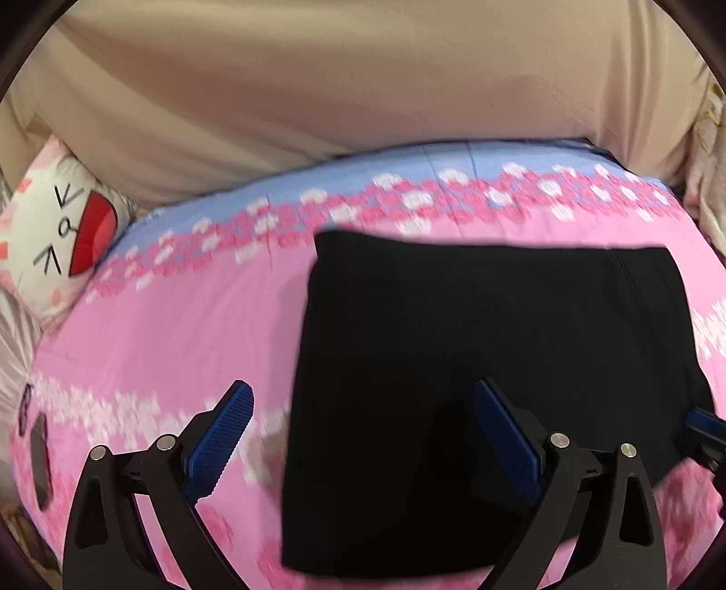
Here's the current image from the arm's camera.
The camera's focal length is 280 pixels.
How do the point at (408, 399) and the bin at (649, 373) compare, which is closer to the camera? This photo doesn't show any bin.
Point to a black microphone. I can't answer that: there isn't a black microphone in the photo.
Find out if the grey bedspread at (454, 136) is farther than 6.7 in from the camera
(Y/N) I don't see a grey bedspread.
